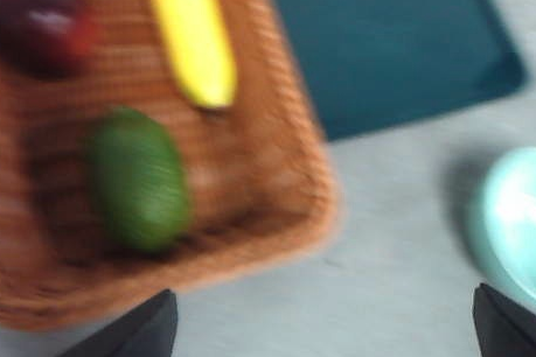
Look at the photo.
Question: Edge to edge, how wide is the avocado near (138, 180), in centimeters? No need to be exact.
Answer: 5

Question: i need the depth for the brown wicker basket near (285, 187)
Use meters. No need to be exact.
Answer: 0.34

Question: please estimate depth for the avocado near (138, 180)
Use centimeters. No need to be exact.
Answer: 29

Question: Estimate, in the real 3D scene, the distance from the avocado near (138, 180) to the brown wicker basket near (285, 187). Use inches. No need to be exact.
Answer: 4

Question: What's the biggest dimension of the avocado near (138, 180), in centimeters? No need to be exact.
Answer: 9

